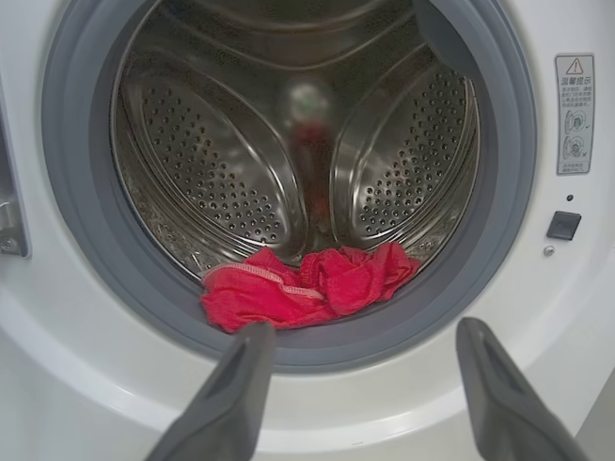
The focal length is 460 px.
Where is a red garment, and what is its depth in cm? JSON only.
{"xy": [349, 278], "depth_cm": 42.6}
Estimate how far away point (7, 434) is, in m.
0.374
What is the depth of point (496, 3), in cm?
26.9
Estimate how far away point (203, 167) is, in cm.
63.7
